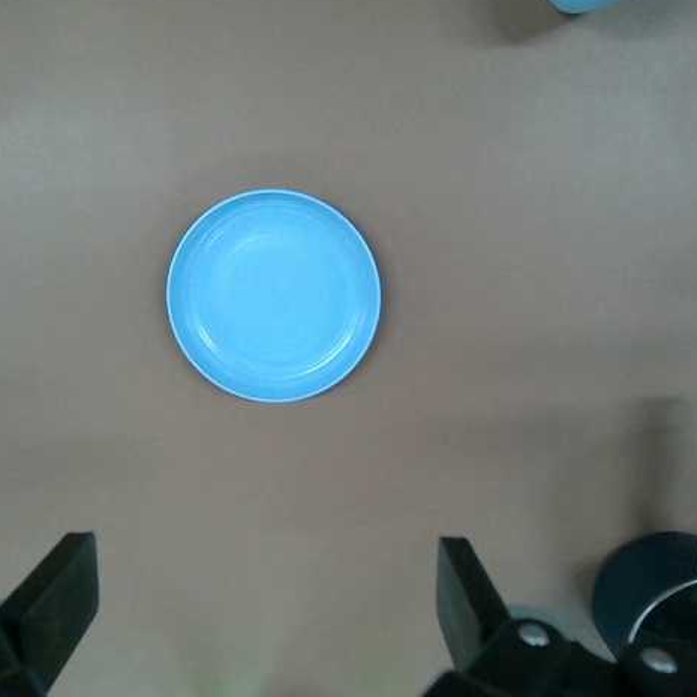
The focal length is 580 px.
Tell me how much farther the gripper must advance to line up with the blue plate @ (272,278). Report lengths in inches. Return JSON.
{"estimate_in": 15.9}
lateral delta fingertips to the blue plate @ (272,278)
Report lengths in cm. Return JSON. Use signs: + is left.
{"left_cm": 2.3}
